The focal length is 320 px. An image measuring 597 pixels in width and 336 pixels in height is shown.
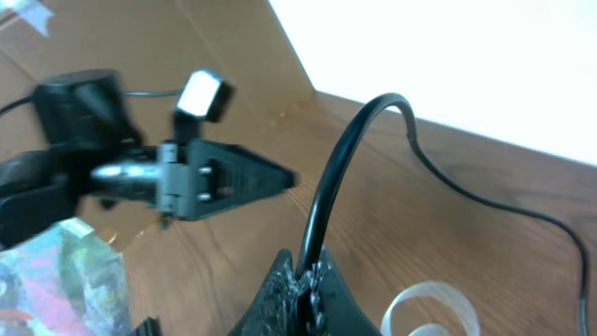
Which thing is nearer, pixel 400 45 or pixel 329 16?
pixel 400 45

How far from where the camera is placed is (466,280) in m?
0.45

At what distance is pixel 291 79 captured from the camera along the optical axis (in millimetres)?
1036

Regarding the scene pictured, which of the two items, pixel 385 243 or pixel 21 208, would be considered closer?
pixel 21 208

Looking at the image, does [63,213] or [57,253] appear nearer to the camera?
[63,213]

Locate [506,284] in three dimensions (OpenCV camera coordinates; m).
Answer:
(0.280, 0.157, 0.423)

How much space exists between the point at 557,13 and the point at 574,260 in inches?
12.37

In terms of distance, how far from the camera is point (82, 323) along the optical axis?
98.7 centimetres

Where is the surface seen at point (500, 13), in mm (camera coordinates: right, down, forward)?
(285, -219, 442)

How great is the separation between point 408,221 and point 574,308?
0.24 metres

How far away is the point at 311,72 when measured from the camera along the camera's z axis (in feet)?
3.36

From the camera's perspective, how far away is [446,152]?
630 mm

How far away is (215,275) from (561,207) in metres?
0.64

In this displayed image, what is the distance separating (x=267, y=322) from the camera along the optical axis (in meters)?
0.06

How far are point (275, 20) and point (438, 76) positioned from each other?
54.4cm

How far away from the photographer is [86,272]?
935mm

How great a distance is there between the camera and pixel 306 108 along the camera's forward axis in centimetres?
102.4

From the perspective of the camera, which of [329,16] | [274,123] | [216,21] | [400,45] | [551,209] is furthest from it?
[274,123]

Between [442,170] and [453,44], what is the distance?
22.7 cm

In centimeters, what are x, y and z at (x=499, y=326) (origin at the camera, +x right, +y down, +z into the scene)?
(25.2, 20.0, 39.6)

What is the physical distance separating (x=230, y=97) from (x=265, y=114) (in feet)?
2.43

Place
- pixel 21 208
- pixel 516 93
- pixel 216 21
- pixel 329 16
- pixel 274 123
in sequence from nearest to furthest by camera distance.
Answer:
pixel 21 208 < pixel 516 93 < pixel 329 16 < pixel 216 21 < pixel 274 123

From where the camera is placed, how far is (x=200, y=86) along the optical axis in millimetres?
277
